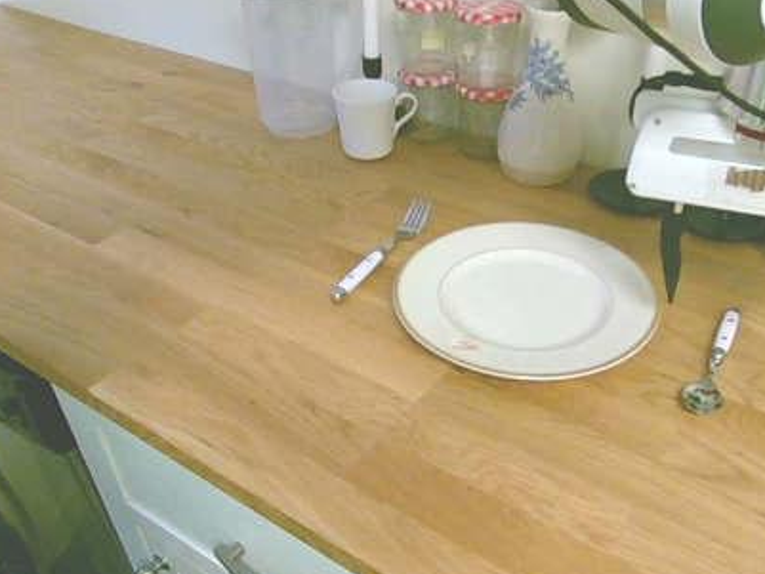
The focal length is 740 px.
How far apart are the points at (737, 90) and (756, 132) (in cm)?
3.4
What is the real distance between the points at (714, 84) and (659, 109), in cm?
4.1
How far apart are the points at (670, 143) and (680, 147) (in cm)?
0.8
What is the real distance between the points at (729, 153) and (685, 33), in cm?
14.9
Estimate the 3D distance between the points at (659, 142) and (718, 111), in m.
0.046
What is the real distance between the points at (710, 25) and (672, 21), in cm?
2.6
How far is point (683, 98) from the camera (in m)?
0.552
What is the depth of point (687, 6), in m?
0.412
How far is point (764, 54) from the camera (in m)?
0.425
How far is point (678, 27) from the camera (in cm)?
42.8
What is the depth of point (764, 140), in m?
0.520
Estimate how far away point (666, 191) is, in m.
0.582
